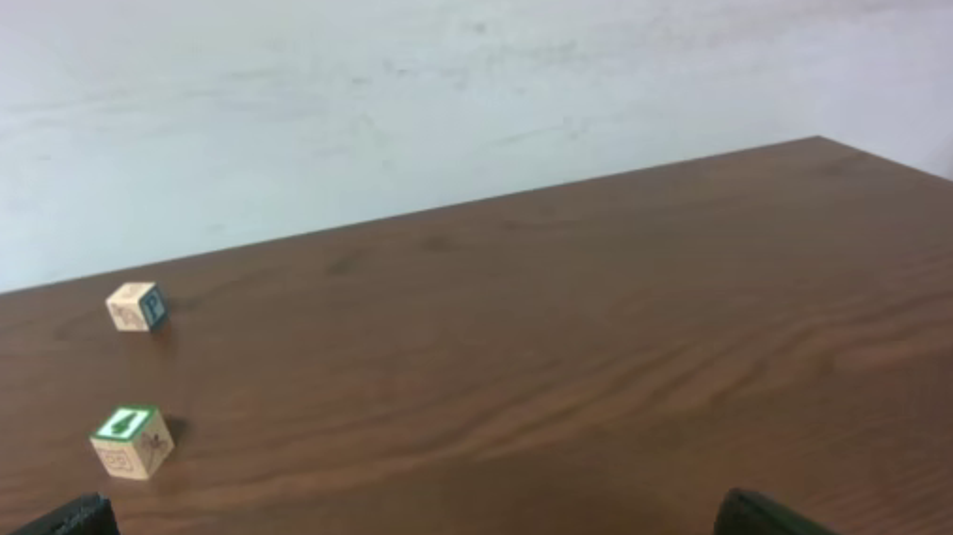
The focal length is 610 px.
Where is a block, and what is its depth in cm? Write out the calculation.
Pixel: (134, 443)
Edges: (106, 470), (161, 415)
Size in pixels = sqrt((161 - 106)^2 + (470 - 415)^2) = 78 px
Physical size: about 4.4 cm
Distance = focal length * physical size / size in pixels = 610 * 4.4 / 78 = 34.4 cm
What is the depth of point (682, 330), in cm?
40.8
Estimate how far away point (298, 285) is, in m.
0.53
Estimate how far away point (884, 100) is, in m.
0.65
